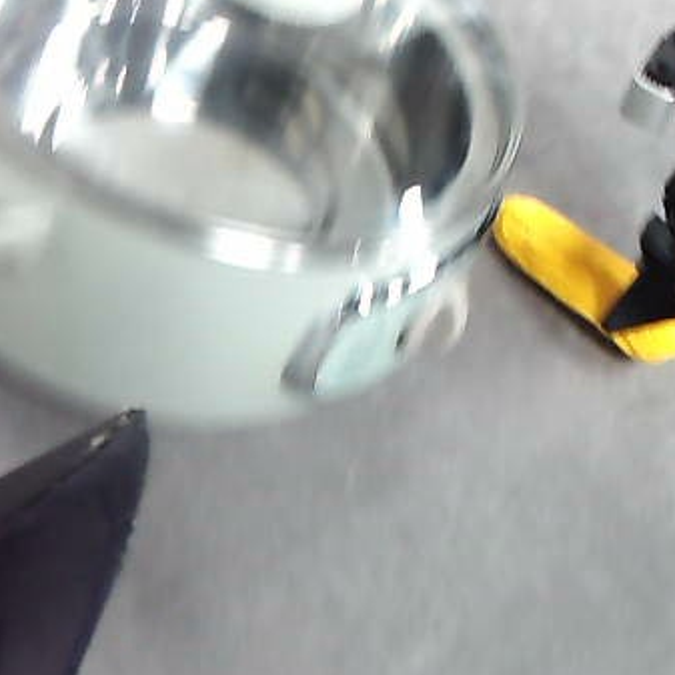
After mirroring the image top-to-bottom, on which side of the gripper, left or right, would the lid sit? left
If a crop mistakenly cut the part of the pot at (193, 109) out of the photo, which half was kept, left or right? right
